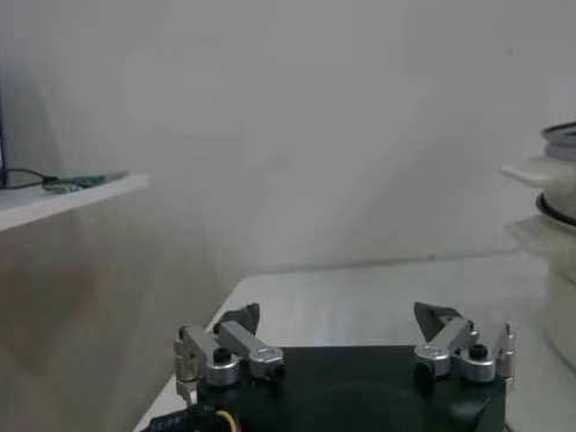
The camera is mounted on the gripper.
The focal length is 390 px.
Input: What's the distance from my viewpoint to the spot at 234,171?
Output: 68.8cm.
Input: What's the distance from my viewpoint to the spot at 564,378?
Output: 33.2cm.
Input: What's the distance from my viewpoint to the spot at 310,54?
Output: 62.0cm.
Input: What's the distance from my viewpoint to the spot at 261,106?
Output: 65.4cm.
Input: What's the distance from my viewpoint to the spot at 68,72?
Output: 70.6cm.
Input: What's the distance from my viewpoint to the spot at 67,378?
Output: 85.7cm.
